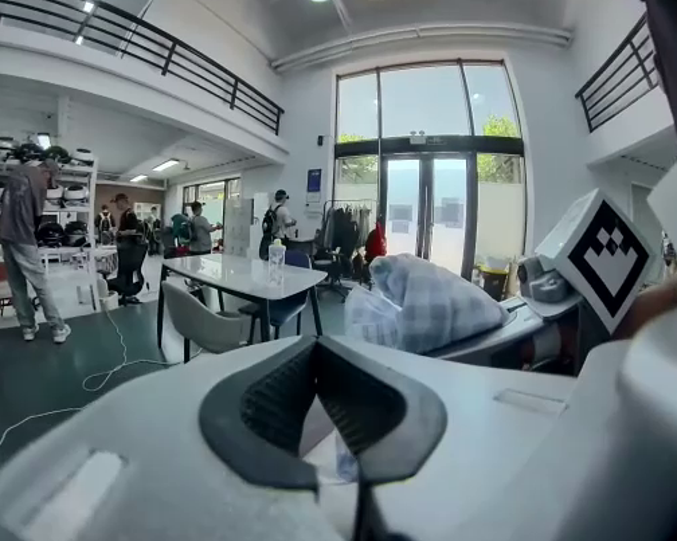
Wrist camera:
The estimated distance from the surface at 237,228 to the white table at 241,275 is 326 centimetres.
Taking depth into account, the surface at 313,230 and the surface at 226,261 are 243 centimetres apart.
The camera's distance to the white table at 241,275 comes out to 111 centimetres.
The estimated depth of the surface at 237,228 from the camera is 384 centimetres.
